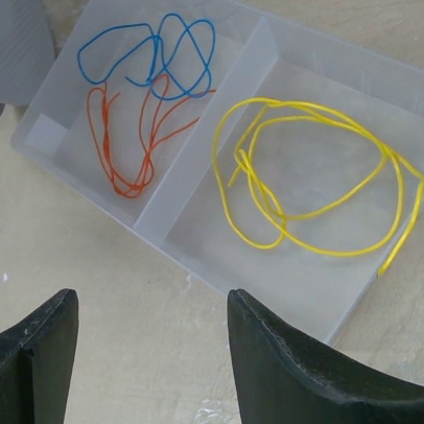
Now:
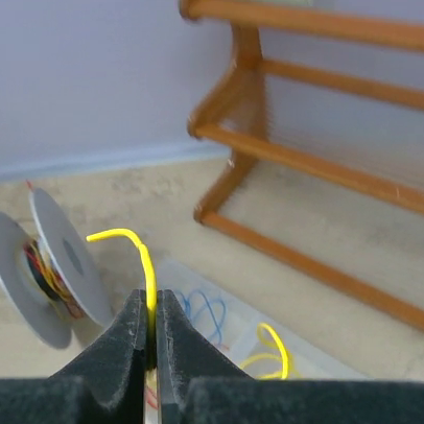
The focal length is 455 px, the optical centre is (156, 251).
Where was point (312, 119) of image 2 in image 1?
out of view
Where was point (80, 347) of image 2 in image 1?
[23, 134]
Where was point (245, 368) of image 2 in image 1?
[253, 117]
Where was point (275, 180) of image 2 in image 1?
out of view
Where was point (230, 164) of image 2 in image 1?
out of view
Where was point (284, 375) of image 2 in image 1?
[314, 116]
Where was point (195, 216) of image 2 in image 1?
out of view
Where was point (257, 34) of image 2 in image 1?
out of view
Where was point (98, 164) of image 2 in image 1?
out of view
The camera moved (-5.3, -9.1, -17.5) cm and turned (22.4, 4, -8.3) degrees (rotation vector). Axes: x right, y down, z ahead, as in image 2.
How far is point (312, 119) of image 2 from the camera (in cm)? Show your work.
In image 1: out of view, so can't triangulate
Depth by eye: about 58.4 cm
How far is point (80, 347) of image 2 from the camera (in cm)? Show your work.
In image 1: (23, 134)
Lens distortion: small
Without the rotation = (23, 134) rotated by (-22.4, -4, 8.3) degrees = (-2, 293)
Disparity in x = -2 - 80 = -82 px
Pixels from centre = -2 - 156 = -158 px
Depth = (focal length * move right - pixels from centre * move ahead) / disparity = (455 * (-5.3) - (-158) * (-17.5)) / (-82) = (-2411.5 - 2765) / (-82) = -5176.5 / (-82) = 63.1 cm
